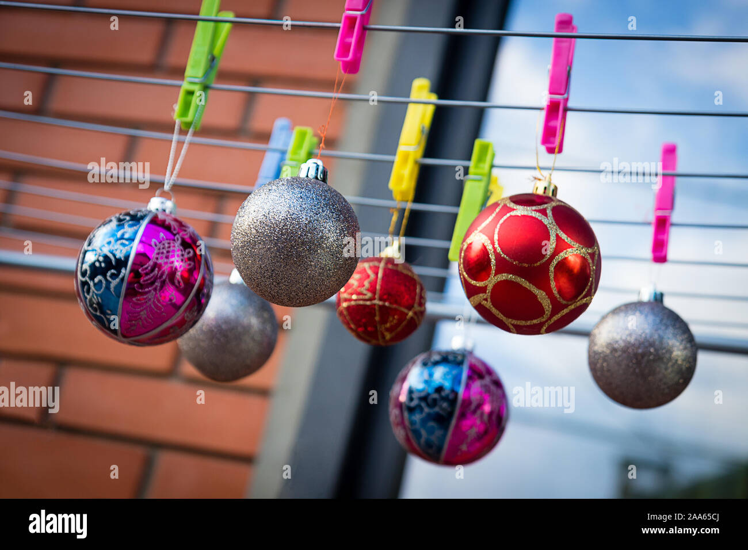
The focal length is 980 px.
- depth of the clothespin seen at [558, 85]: 0.510 metres
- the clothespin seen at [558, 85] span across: 0.010 metres
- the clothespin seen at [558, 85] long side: 0.073 metres
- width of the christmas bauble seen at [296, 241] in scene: 0.059 metres
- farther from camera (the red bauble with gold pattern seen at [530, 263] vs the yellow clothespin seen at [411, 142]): the yellow clothespin
